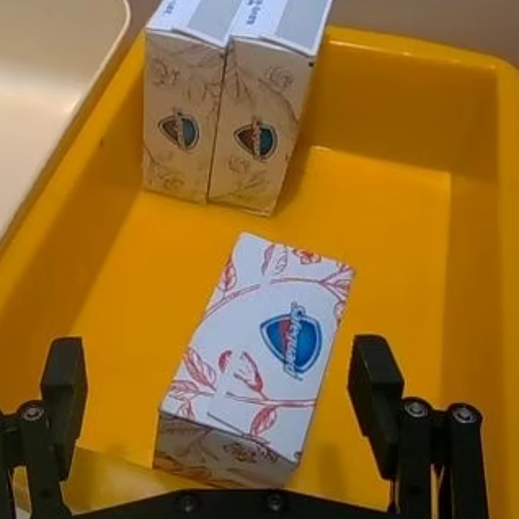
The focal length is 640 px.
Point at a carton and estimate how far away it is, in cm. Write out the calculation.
Pixel: (279, 23)
Edges: (225, 78), (306, 99)
Span in the image = √((306 - 225)² + (99 - 78)²) = 84 px
Real span ≈ 3.4 cm
Depth = focal length × real span / span in the image = 640 × 3.4 / 84 = 25.9 cm
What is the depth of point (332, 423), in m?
0.257
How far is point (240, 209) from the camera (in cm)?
32.6
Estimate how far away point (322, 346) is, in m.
0.164
